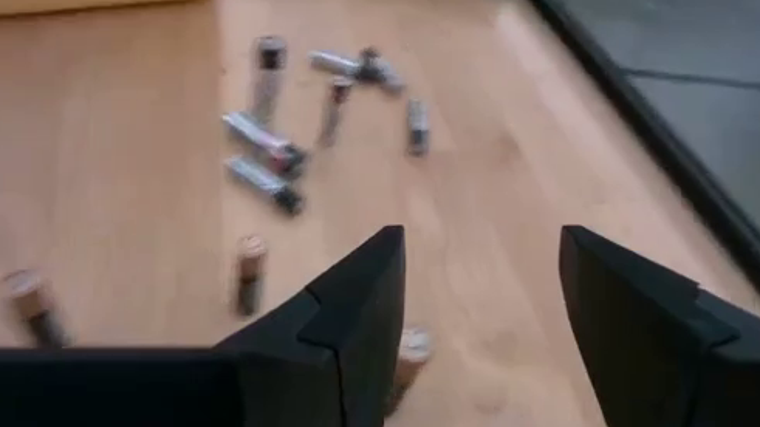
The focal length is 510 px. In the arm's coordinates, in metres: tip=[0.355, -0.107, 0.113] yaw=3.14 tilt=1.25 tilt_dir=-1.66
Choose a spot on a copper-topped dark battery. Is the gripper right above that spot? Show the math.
Copper-topped dark battery: at (25, 286)
Going straight down, the gripper lands: below the picture
Error right in the picture ≈ -0.117 m
Error up in the picture ≈ 0.017 m
Picture right, in the arm's axes = (cos(yaw), sin(yaw)) = (cos(3.14), sin(3.14)) = (-1.000, 0.002)
Picture up, in the arm's axes = (-sin(yaw), cos(yaw)) = (-0.002, -1.000)
Move = error right × picture right + error up × picture up = -0.117 × (-1.000, 0.002) + 0.017 × (-0.002, -1.000) = (0.117, -0.017) m
New position = tip + move = (0.355, -0.107) + (0.117, -0.017) = (0.472, -0.124) m
Length of the move = √(0.117² + (-0.017)²) = 0.118 m
Lined up (within 0.02 m)? 0.118 ≥ 0.02, so no
